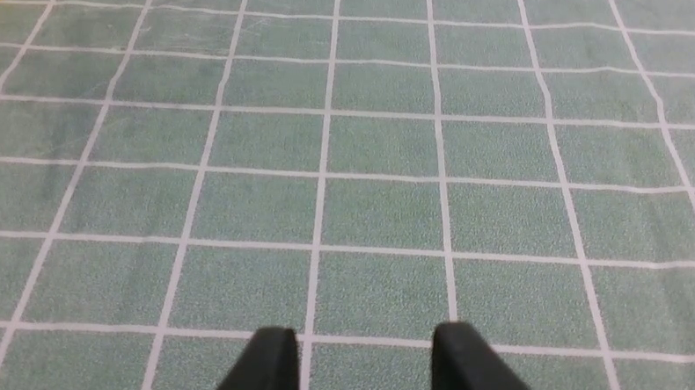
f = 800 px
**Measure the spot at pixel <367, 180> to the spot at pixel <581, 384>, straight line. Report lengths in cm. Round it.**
10 cm

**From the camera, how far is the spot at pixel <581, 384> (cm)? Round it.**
22 cm

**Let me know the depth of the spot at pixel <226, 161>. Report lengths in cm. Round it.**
28 cm

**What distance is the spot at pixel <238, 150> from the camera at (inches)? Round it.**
11 in

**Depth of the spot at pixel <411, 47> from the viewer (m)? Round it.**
0.34 m

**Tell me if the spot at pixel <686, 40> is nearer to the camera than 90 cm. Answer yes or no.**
Yes

